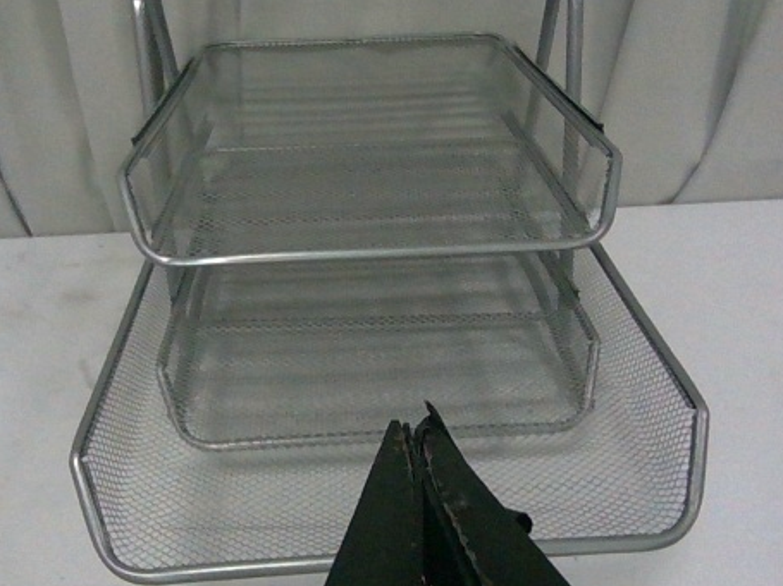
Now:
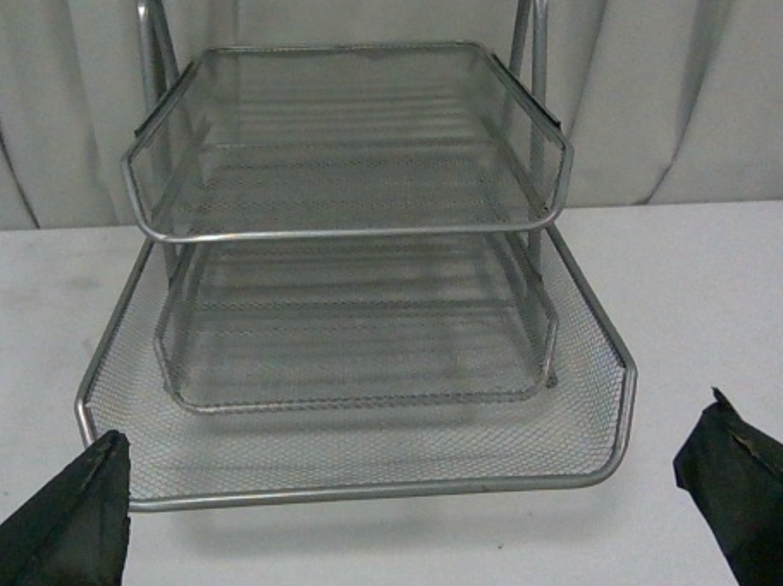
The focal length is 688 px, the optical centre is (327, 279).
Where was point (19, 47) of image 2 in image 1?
[5, 44]
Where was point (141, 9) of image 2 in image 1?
[137, 2]
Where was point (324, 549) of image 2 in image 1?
out of view
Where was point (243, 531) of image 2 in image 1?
[259, 583]
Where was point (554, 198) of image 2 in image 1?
[602, 211]
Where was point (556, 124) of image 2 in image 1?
[598, 127]
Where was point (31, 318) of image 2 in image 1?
[23, 337]
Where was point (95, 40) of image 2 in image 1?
[87, 36]
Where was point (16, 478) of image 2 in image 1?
[7, 522]
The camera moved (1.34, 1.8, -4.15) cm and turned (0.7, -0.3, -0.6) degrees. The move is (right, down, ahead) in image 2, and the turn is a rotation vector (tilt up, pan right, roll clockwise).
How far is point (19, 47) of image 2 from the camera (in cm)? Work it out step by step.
Match in image 1: (5, 44)
Lens distortion: small
Without the rotation = (5, 44) rotated by (-0.7, 0.3, 0.6) degrees = (13, 51)
Disparity in x = 13 - 19 = -6 px, too small to triangulate
Depth ≈ 62.9 cm
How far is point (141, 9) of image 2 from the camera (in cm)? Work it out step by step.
Match in image 1: (137, 2)
Lens distortion: small
Without the rotation = (137, 2) rotated by (-0.7, 0.3, 0.6) degrees = (145, 10)
Disparity in x = 145 - 141 = 4 px, too small to triangulate
Depth ≈ 49.7 cm
